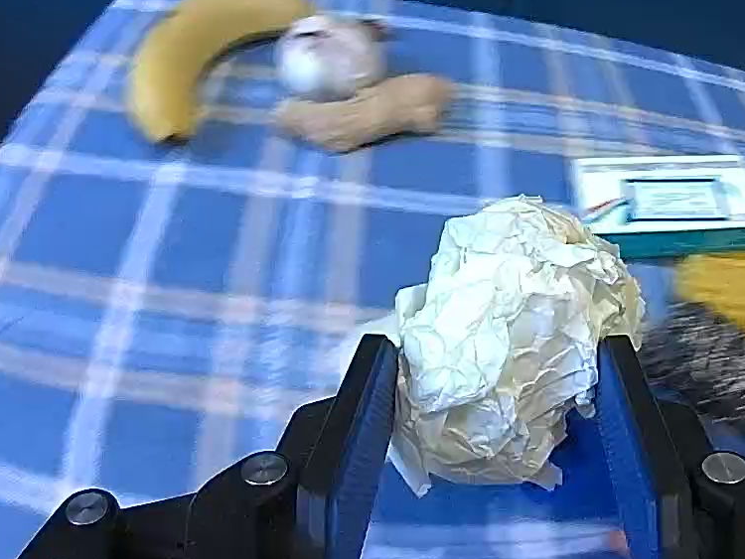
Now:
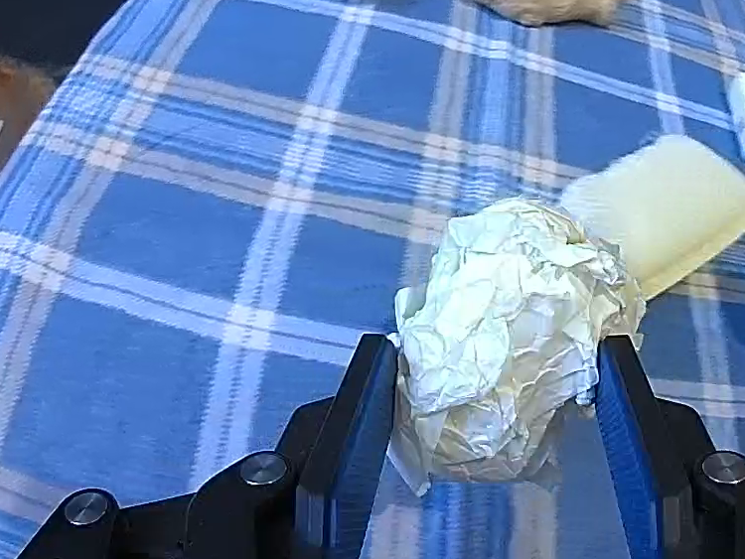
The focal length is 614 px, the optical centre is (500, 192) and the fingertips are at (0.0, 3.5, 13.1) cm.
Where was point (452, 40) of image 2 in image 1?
[259, 185]
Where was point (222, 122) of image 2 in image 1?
[47, 308]
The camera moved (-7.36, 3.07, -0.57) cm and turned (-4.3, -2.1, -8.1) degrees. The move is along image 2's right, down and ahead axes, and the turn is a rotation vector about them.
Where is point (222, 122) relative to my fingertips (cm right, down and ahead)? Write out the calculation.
Same point in image 1: (47, 308)
Lens distortion: too large to triangulate
Estimated depth ≈ 20.1 cm
Right of the camera ≈ -9.9 cm
Down from the camera ≈ -2.5 cm
Offset = (right, down, depth) - fingertips = (-9.9, -2.5, 20.1) - (0.0, 3.5, 13.1) = (-9.9, -6.0, 7.0) cm
Would closing now pinch that exact spot? no
